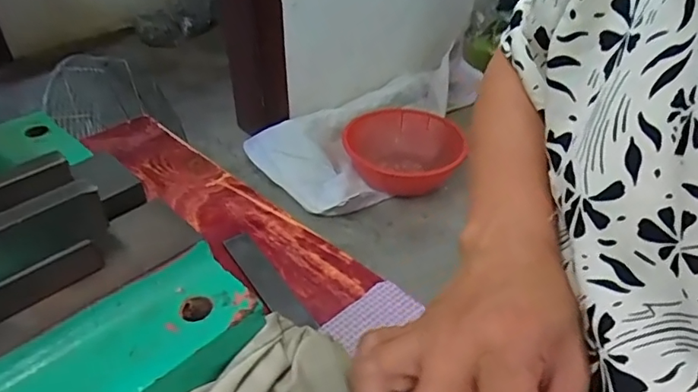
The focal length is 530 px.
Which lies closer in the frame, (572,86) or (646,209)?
(646,209)

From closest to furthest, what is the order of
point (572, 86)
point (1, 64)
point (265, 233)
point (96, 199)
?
point (96, 199)
point (572, 86)
point (265, 233)
point (1, 64)

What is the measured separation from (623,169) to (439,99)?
6.123 ft

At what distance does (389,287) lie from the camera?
0.322 metres

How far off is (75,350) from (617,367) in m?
0.227

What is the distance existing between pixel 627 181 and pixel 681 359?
7.3 centimetres

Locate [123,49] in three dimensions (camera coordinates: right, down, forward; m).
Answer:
(-0.925, -0.601, 2.166)

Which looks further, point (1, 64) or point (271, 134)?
point (1, 64)

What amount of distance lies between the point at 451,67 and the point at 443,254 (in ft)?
3.109

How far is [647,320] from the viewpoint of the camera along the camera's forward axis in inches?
8.64

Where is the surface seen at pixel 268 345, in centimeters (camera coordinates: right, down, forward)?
(-4.0, 7.3, 25.8)

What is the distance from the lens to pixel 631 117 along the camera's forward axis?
0.225 meters

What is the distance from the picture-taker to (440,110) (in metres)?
2.046

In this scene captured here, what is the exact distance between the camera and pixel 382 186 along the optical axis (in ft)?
4.956

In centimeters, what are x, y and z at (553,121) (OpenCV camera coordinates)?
(11.1, -4.0, 28.6)

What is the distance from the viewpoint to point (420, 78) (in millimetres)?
2095

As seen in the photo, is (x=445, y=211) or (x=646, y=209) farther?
(x=445, y=211)

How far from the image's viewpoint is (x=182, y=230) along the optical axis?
0.271 meters

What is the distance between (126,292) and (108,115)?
3.080 feet

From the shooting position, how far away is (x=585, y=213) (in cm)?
24.0

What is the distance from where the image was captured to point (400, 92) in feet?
6.595

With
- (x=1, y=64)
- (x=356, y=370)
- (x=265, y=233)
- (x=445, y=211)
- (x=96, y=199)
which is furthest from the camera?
(x=1, y=64)

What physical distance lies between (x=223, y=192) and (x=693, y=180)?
30.6cm
